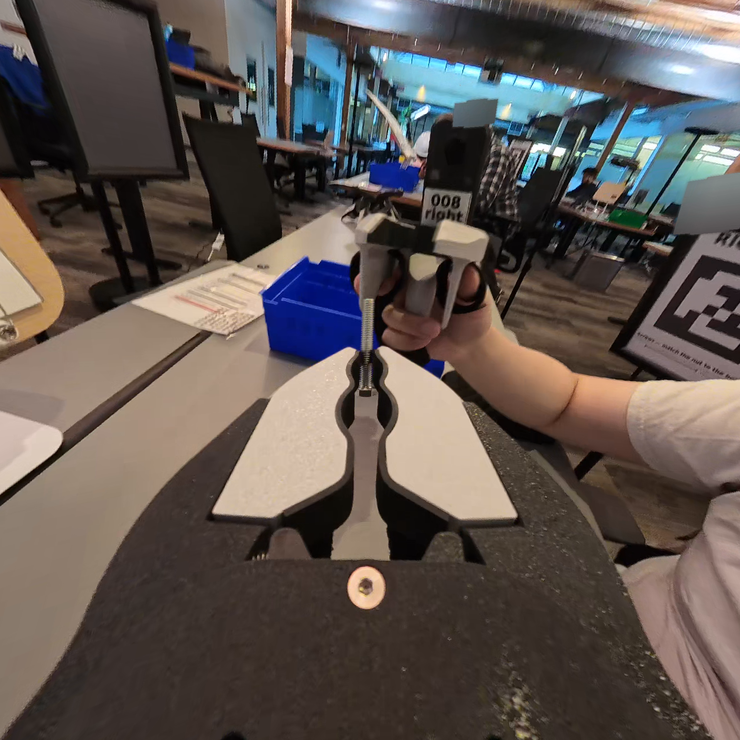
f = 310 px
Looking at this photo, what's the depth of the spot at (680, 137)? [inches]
196.6
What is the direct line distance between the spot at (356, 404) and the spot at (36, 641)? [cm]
34.4
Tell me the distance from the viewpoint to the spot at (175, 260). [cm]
240.0
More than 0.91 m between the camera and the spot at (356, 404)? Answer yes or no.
No
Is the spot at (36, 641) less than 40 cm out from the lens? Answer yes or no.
Yes
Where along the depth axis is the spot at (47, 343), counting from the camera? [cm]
43.3
